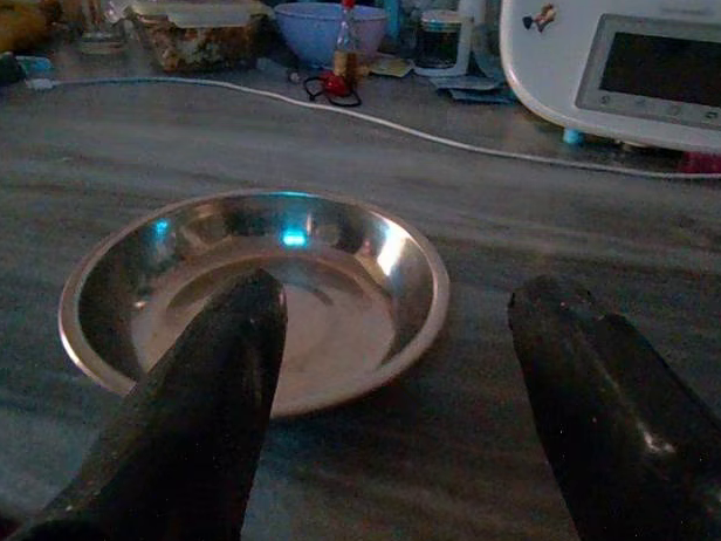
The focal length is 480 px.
From where the picture was taken, the spot at pixel (537, 223) is about 27.1 cm away.
From the lens, the spot at pixel (344, 524) is about 12.3 cm away.
The depth offset of the spot at pixel (602, 153) relative to the spot at pixel (602, 350) is 29.8 cm.
